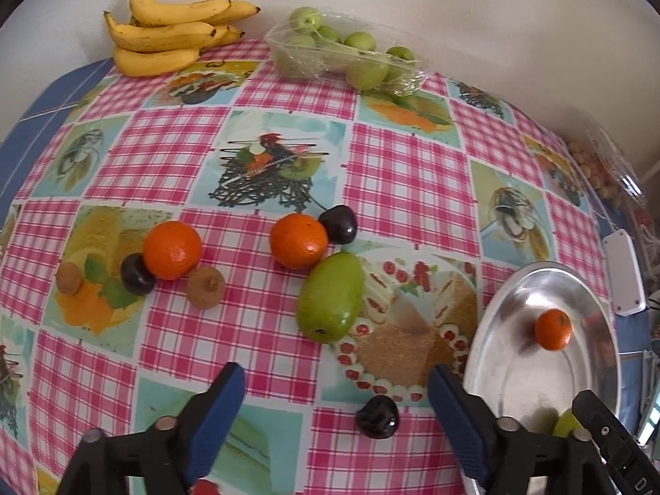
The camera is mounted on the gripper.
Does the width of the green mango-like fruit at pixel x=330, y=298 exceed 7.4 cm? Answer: no
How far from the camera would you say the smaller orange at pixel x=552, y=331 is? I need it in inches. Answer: 6.9
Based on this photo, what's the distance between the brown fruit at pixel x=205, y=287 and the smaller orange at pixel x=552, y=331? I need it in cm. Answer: 25.4
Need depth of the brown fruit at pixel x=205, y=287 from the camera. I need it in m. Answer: 0.152
